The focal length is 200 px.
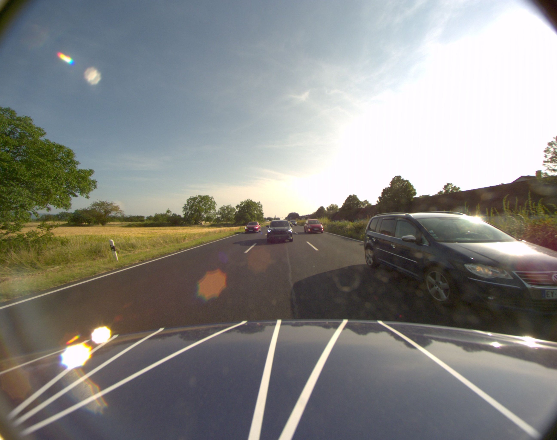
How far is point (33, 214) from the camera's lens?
14.5 meters

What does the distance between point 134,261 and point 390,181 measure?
1917 inches

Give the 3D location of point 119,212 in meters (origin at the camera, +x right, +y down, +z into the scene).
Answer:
(-53.05, -3.21, 64.88)

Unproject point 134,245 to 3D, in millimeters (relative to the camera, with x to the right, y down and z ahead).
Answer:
(-9756, 1538, 13115)

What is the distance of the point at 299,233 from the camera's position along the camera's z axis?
908 inches

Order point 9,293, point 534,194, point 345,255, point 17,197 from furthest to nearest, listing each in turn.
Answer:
1. point 534,194
2. point 17,197
3. point 345,255
4. point 9,293

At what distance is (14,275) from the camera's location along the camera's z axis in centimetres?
746

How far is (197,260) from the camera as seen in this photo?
28.8 ft

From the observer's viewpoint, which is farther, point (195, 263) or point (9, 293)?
point (195, 263)

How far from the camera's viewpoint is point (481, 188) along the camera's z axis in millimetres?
28042

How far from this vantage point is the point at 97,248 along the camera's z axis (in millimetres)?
12090

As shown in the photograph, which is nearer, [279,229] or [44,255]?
[44,255]

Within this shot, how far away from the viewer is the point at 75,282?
5.76 metres

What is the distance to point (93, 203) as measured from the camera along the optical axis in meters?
61.6

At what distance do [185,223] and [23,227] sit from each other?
54926mm

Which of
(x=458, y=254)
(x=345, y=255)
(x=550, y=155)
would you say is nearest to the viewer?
(x=458, y=254)

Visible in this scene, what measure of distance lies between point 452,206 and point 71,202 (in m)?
49.2

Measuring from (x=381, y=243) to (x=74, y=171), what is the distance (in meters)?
24.0

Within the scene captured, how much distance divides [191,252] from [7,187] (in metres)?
12.6

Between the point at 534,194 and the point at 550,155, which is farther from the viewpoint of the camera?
the point at 534,194

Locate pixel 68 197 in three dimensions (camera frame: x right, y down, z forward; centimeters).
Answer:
(-1971, -225, 1830)

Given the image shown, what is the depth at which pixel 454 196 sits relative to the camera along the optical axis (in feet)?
105

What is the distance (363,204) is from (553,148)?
5644 centimetres
